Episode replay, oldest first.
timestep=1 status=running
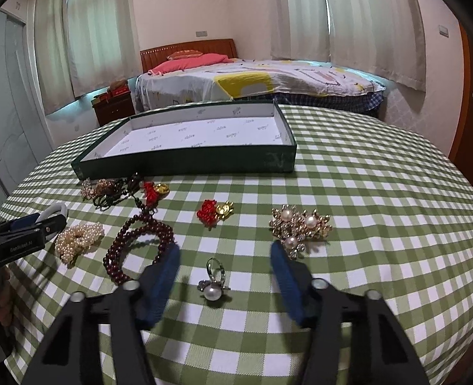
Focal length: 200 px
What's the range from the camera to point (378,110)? 117.8 cm.
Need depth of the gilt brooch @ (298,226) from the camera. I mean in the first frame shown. 13.9 cm.
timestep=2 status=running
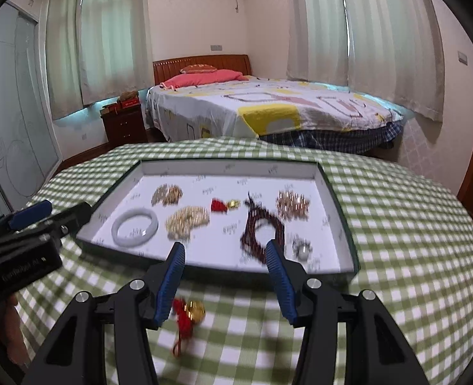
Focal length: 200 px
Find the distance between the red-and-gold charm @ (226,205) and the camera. 27.2 cm.
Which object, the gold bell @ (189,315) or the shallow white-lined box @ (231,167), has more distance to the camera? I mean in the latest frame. The shallow white-lined box.
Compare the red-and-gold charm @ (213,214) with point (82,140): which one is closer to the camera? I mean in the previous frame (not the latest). The red-and-gold charm @ (213,214).
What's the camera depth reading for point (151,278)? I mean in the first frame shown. 7.5 cm.
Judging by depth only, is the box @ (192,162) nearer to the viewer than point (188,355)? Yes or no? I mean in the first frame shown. No.
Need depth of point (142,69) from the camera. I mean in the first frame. 185.5 cm.
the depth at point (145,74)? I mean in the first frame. 186.1 cm.
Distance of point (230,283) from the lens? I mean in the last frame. 16.8 cm.
